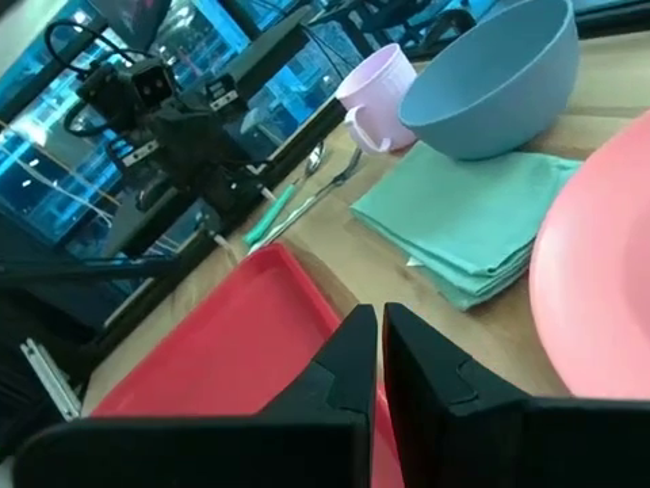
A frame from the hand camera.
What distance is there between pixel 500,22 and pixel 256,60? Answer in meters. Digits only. 0.746
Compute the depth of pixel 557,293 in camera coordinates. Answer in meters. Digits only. 0.221
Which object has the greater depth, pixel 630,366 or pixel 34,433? pixel 34,433
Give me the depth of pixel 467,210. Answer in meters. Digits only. 0.325
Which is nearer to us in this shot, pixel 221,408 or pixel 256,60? pixel 221,408
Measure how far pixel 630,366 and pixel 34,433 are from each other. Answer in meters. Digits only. 0.868
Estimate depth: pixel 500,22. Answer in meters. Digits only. 0.378
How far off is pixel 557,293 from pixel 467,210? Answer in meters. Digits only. 0.117
